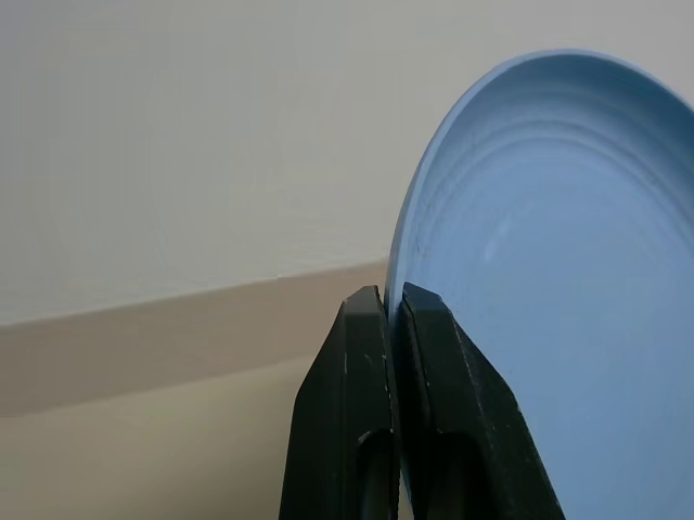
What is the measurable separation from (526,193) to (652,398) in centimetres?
8.5

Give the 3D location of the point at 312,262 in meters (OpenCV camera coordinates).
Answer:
(-0.050, 0.002, 0.629)

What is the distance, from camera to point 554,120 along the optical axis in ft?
0.49

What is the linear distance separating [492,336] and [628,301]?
0.224 feet

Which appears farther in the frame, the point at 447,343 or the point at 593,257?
the point at 593,257

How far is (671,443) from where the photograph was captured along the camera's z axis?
145 mm

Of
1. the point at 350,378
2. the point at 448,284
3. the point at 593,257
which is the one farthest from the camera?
the point at 593,257

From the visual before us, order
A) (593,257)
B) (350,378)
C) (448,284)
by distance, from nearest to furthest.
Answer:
(350,378), (448,284), (593,257)

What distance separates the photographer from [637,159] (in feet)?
0.55

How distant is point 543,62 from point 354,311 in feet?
0.36

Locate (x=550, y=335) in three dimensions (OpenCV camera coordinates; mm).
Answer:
(63, 23, 133)

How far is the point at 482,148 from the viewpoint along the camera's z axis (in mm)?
133

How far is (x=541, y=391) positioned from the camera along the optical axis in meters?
0.13

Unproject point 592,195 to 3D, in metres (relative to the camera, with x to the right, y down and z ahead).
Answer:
(0.090, -0.024, 0.157)

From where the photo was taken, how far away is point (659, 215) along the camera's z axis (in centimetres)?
17.3

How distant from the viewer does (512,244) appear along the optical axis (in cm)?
13.5

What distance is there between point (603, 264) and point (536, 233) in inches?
1.35

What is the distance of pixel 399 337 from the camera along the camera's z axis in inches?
3.20

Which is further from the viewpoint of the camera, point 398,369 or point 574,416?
point 574,416

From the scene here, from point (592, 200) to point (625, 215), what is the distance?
0.062ft

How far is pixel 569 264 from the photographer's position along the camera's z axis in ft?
0.47

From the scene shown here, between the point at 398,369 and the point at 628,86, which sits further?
the point at 628,86

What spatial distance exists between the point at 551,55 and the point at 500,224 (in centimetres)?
5.7
